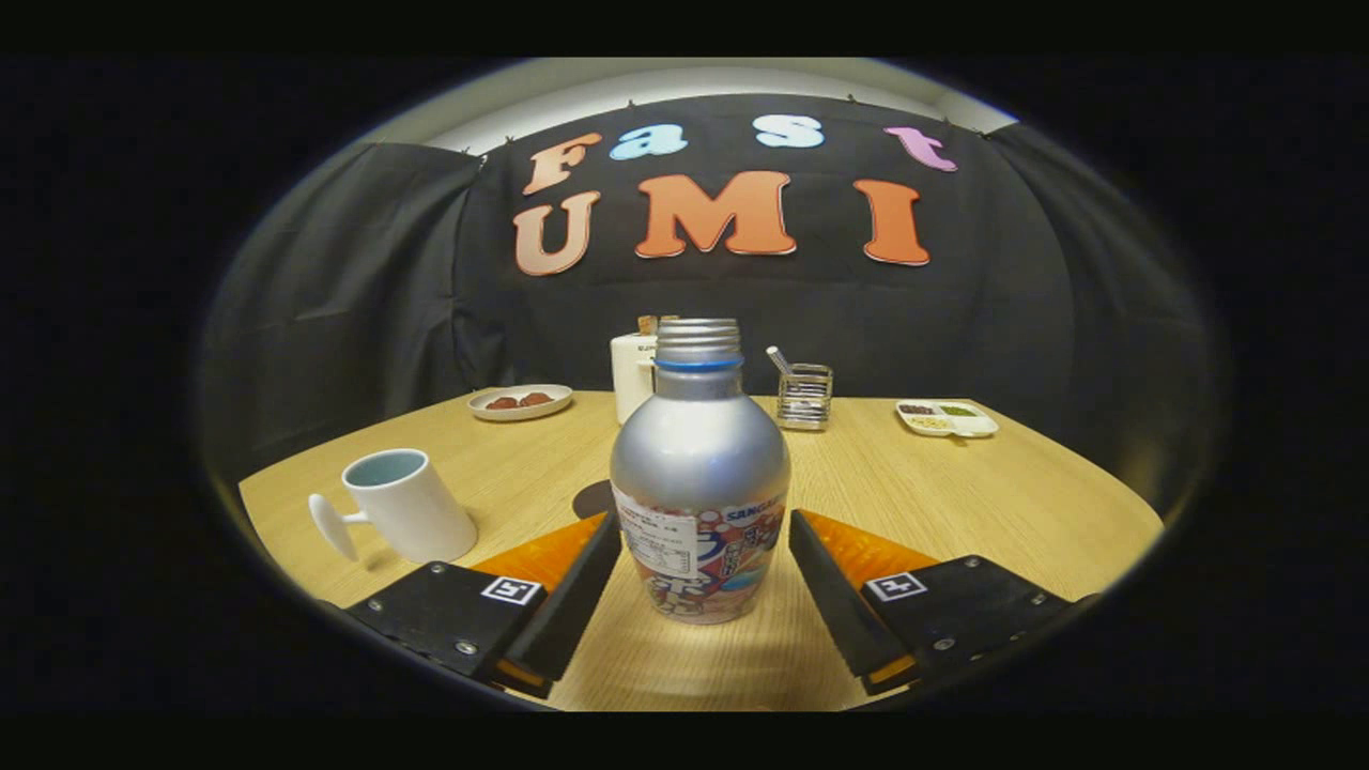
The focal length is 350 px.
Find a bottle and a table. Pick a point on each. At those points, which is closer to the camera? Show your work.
Bottle: pixel (701, 471), depth ~ 11.4 cm
Table: pixel (963, 503), depth ~ 25.8 cm
Compare the depths: 11.4 < 25.8
Closer: bottle
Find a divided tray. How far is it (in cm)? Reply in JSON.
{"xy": [948, 417], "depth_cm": 47.9}
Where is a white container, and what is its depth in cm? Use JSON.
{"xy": [632, 374], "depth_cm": 49.9}
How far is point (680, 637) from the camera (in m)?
0.147
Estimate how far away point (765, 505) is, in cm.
12.4
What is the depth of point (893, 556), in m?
0.098
